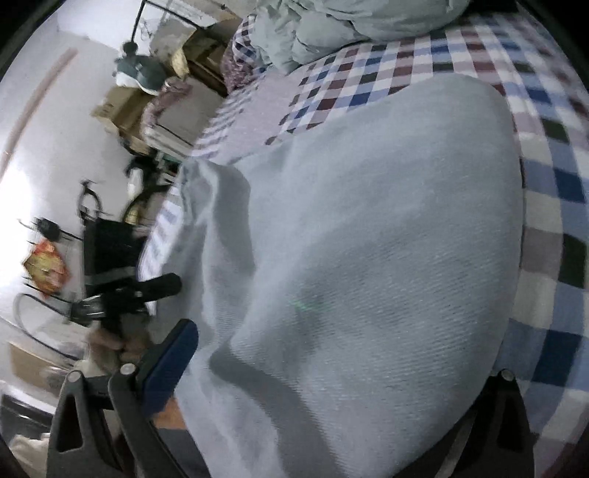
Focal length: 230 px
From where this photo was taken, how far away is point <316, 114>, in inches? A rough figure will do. 9 in
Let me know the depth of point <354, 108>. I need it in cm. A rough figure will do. 19 cm
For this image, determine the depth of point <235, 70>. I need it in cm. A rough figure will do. 58 cm
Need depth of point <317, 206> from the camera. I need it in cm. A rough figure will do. 16 cm
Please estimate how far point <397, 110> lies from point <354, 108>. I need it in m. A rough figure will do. 0.05 m
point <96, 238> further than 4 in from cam yes
